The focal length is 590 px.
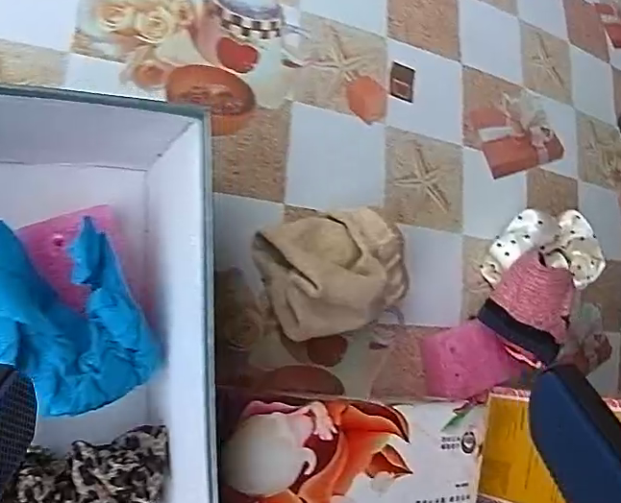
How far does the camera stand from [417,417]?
28.3 cm

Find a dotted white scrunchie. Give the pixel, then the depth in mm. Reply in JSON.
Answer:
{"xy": [577, 250], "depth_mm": 372}

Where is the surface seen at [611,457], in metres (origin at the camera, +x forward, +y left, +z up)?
(0.080, -0.047, -0.033)

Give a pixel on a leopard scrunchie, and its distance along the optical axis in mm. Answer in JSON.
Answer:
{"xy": [95, 478], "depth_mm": 215}

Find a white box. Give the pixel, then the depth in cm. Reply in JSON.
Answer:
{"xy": [191, 275], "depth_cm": 21.9}

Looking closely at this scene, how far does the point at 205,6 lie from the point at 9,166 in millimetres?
146

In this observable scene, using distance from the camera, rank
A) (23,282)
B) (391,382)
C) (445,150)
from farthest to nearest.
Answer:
1. (445,150)
2. (391,382)
3. (23,282)

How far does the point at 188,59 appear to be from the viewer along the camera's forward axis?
0.311 metres

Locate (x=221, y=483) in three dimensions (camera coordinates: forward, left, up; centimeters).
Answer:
(23.4, 3.6, -9.8)

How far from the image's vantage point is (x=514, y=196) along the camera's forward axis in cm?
41.3

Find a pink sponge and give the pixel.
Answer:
(66, 242)

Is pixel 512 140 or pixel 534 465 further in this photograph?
pixel 512 140

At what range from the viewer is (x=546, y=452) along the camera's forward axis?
0.340ft

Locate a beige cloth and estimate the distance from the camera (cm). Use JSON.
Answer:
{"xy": [330, 268], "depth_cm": 28.3}

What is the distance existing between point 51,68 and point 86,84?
21 mm

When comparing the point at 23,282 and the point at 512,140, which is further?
the point at 512,140

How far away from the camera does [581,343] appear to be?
0.435m

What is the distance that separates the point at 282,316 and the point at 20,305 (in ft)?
0.434

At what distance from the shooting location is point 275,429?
0.816 feet

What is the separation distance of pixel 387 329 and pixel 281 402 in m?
0.115

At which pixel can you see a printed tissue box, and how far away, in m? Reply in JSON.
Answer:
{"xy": [353, 496], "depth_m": 0.259}

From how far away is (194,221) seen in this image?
8.51 inches

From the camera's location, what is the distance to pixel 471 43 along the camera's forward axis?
410 millimetres
